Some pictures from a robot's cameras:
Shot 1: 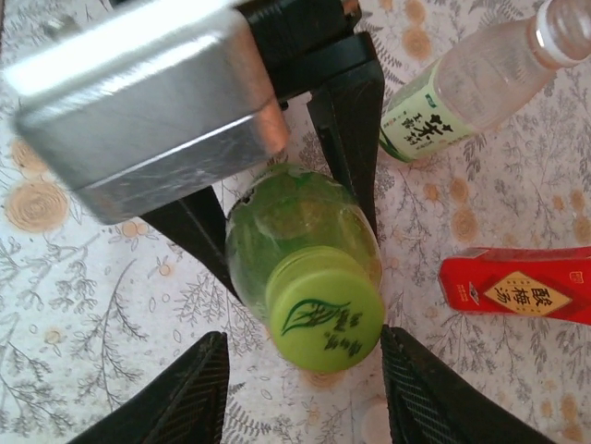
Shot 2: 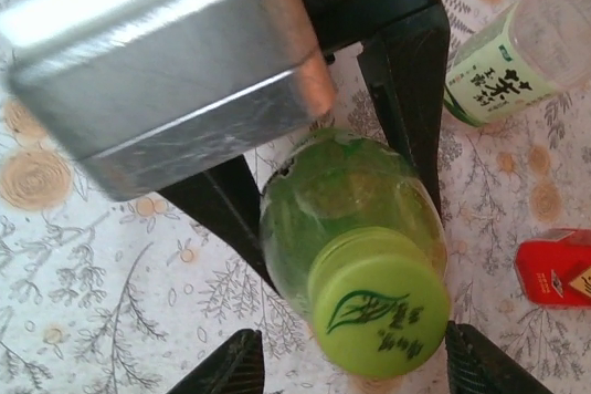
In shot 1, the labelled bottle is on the right.
